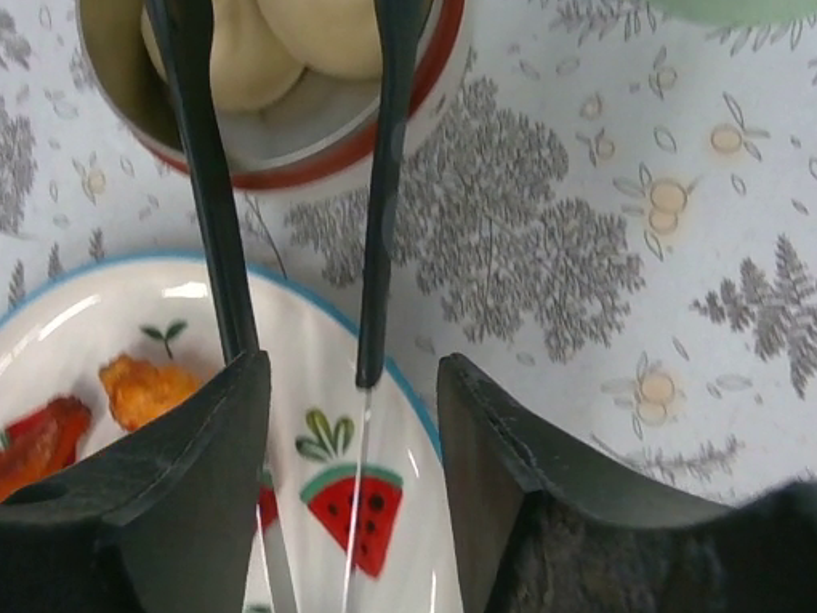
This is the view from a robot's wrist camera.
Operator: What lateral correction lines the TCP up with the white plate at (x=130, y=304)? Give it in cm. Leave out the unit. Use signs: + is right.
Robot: -7.9
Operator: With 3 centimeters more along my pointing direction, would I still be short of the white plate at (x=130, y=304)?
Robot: yes
